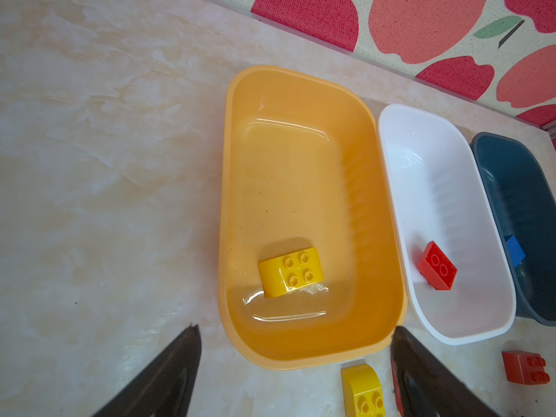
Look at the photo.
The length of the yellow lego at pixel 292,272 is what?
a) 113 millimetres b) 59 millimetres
b
